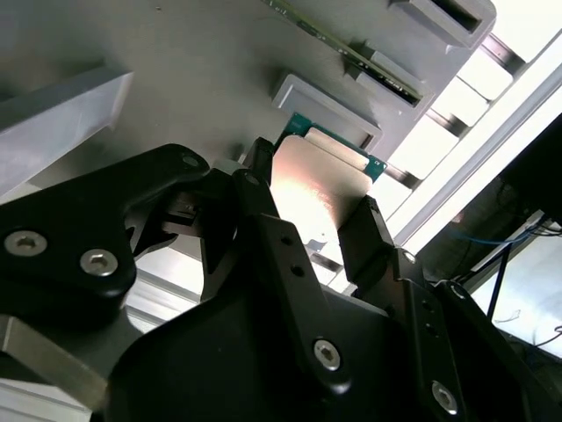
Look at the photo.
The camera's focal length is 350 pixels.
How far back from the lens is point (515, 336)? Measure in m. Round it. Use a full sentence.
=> The estimated depth of point (515, 336) from the camera is 1.36 m.
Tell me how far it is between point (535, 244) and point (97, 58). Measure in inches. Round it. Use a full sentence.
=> In the real scene, point (535, 244) and point (97, 58) are separated by 52 in, point to point.
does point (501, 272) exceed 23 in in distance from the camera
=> yes
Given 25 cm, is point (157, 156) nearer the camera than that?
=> yes
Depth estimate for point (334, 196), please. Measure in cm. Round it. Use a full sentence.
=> Point (334, 196) is at a depth of 15 cm.
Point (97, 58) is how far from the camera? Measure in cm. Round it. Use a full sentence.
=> The depth of point (97, 58) is 17 cm.
